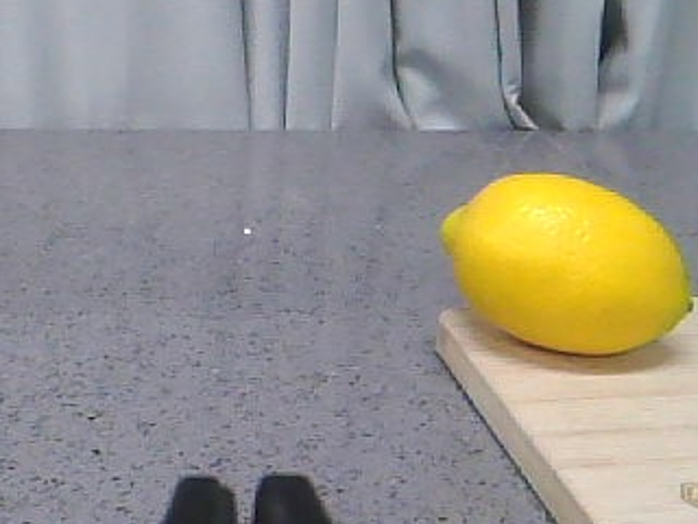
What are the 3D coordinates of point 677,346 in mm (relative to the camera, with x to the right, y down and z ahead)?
(126, 32, 434)

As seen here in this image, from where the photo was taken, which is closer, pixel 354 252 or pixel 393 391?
pixel 393 391

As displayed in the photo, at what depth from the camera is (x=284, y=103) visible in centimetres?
76.2

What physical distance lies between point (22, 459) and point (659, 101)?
610mm

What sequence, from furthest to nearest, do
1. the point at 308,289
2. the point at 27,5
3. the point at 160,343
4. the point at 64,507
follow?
the point at 27,5 → the point at 308,289 → the point at 160,343 → the point at 64,507

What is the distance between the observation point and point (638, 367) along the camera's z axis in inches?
16.36

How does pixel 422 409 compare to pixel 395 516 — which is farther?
pixel 422 409

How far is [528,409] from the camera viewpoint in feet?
1.246

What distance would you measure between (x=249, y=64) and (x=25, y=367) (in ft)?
1.272

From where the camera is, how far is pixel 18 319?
0.458 metres

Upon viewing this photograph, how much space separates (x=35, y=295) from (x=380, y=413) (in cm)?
17.8

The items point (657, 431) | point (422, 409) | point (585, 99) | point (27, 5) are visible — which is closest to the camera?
point (657, 431)

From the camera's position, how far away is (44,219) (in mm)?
574

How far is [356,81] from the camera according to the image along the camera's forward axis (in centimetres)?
75.5

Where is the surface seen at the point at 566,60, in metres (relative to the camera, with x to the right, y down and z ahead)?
(0.151, -0.142, 0.774)

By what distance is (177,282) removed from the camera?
0.506m

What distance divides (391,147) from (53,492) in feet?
1.443

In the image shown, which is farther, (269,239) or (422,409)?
(269,239)

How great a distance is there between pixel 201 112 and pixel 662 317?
1.418ft

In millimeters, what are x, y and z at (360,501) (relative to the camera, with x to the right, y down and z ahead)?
(4, 78, 353)

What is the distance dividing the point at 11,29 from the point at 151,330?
13.94 inches

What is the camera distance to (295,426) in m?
0.393

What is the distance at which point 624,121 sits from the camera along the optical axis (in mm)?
803
